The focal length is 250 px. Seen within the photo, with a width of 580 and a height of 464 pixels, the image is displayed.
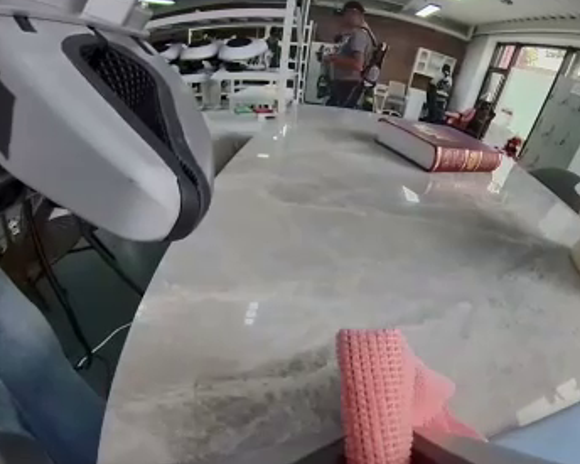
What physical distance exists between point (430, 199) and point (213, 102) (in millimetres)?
4214

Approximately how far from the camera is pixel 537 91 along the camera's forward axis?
109.47 inches

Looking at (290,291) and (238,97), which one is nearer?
(290,291)

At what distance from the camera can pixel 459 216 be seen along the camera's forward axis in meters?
0.27

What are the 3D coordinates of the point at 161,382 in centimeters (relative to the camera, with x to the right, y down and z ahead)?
(-7.8, 7.7, 13.1)

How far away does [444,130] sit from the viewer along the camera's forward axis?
0.49m

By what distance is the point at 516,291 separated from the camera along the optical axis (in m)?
0.17

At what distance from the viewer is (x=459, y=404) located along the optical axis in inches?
3.84

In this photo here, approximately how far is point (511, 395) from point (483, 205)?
0.30 m

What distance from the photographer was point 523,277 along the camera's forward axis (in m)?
0.18

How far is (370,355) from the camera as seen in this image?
0.239ft

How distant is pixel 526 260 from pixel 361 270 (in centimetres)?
20.4

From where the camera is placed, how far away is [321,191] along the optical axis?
0.31 meters

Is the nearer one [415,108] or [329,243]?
[329,243]

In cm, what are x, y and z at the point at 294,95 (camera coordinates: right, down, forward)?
(-2.0, -127.6, 243.1)

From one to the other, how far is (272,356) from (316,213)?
0.16 meters

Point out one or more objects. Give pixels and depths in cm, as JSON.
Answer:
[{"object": "pink cloth", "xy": [378, 412], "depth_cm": 6.0}]

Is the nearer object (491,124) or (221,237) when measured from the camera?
(221,237)
